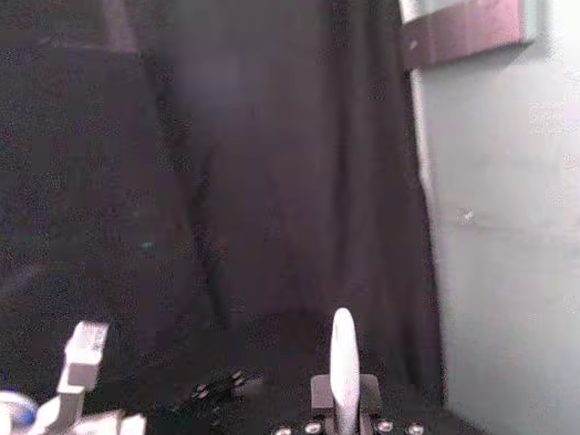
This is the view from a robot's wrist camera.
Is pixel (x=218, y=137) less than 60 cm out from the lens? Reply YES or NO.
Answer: NO
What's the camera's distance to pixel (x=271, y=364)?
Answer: 75.6 cm
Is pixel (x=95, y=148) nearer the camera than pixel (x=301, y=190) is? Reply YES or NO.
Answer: YES
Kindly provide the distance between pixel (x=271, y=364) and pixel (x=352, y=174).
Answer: 40.5 cm
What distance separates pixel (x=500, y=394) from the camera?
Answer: 86.4 cm
